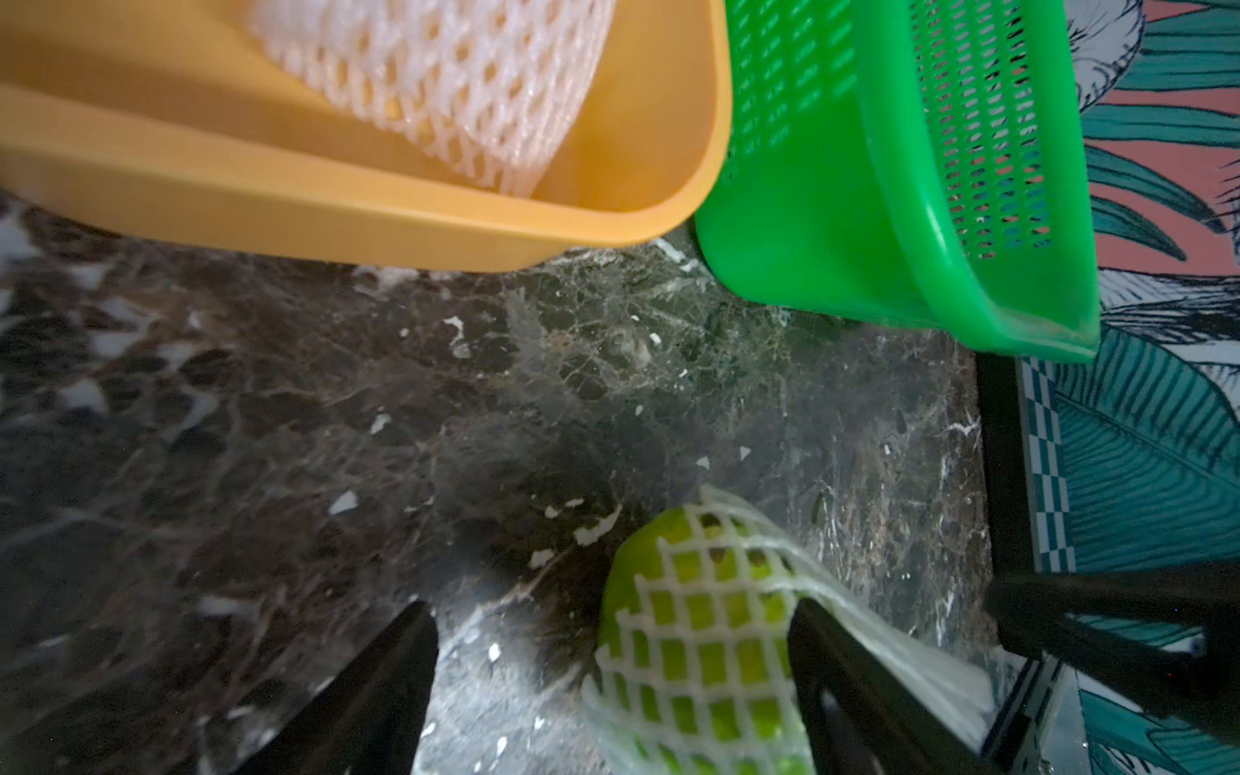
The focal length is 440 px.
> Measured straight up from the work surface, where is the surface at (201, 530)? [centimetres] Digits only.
0
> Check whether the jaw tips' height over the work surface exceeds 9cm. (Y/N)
N.
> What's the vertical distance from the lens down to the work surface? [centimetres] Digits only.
13
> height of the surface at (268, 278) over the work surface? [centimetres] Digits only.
0
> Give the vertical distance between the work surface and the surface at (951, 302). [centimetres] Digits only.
9
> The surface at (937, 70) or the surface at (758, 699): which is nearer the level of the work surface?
surface at (937, 70)
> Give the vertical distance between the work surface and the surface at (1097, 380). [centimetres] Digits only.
6
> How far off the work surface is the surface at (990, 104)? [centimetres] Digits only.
7
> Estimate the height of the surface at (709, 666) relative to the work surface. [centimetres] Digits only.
5
